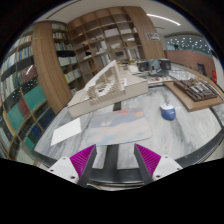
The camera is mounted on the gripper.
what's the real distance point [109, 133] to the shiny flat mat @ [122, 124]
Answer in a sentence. Point [109, 133] and the shiny flat mat @ [122, 124] are 6.9cm apart.
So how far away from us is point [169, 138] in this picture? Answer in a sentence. The picture puts point [169, 138] at a depth of 24.1cm.
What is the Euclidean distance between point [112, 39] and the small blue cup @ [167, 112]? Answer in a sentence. Between point [112, 39] and the small blue cup @ [167, 112], the distance is 337.8cm.
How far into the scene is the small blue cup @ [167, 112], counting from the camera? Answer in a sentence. The distance from the camera to the small blue cup @ [167, 112] is 30.4cm.
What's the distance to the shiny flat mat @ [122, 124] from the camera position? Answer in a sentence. From the lens, the shiny flat mat @ [122, 124] is about 37.2cm away.
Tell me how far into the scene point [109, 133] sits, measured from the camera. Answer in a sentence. From where the picture was taken, point [109, 133] is about 34.7cm away.
